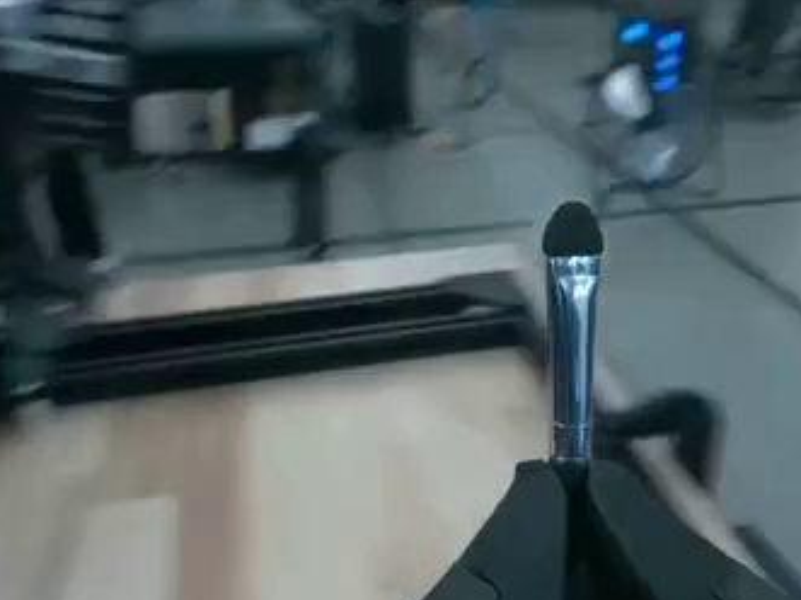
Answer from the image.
<question>sideways and vertical correction to aim the gripper at the slim makeup brush at (569, 354), in millimetres? Positive means left and down.</question>
<answer>+1, -21</answer>
<question>What's the distance to the slim makeup brush at (569, 354) from the camera position, in millimetres?</question>
<answer>98</answer>
